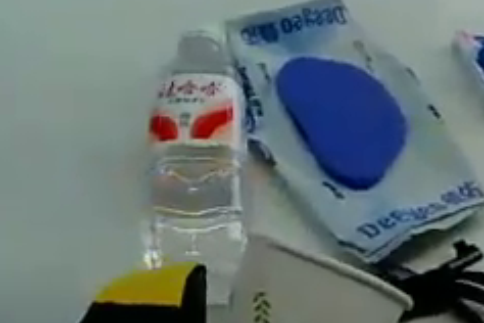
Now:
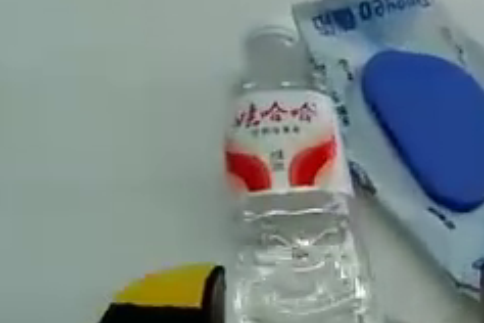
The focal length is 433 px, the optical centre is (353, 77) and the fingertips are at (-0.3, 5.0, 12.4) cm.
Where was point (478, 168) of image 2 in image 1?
[373, 154]
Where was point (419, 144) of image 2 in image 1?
[322, 132]
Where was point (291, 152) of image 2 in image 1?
[195, 114]
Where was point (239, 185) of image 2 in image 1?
[154, 139]
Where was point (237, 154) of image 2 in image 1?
[156, 117]
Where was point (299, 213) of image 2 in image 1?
[196, 159]
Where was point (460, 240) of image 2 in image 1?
[347, 208]
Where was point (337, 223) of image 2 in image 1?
[227, 169]
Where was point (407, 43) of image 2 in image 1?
[321, 53]
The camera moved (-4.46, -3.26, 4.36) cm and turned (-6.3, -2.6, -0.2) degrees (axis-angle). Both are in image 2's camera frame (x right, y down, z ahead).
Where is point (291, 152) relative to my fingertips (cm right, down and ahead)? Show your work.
Same point in image 1: (195, 114)
Lens distortion: small
Without the rotation = (195, 114) rotated by (6.3, 2.6, 0.2) degrees = (217, 66)
Shift in y = 66 - 152 = -86 px
Pixels from centre = 66 - 77 = -11 px
Depth = (focal length * move down - pixels from centre * move ahead) / shift = (433 * (-3.26) - (-11) * 4.36) / (-86) = (-1411.58 - (-47.96)) / (-86) = -1363.62 / (-86) = 15.9 cm
Right of the camera = (x - centre x) * depth / focal length = (291 - 353) * 15.9 / 433 = -2.3 cm
Down from the camera = (y - centre y) * depth / focal length = (152 - 77) * 15.9 / 433 = 2.8 cm
Offset = (right, down, depth) - fingertips = (-2.3, 2.8, 15.9) - (-0.3, 5.0, 12.4) = (-2.0, -2.2, 3.5) cm
Between the fingers? no
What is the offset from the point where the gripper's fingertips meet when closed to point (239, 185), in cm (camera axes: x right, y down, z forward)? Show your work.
Same point in image 1: (154, 139)
Lens distortion: significant, but it mostly cancels in the depth
Without the rotation = (154, 139) rotated by (6.3, 2.6, 0.2) degrees = (179, 90)
Shift in y = 90 - 185 = -95 px
Pixels from centre = 90 - 77 = 13 px
Depth = (focal length * move down - pixels from centre * move ahead) / shift = (433 * (-3.26) - 13 * 4.36) / (-95) = (-1411.58 - 56.68) / (-95) = -1468.26 / (-95) = 15.5 cm
Right of the camera ≈ -4.3 cm
Down from the camera ≈ 4.0 cm
Offset = (right, down, depth) - fingertips = (-4.3, 4.0, 15.5) - (-0.3, 5.0, 12.4) = (-4.0, -1.0, 3.1) cm
Between the fingers? no
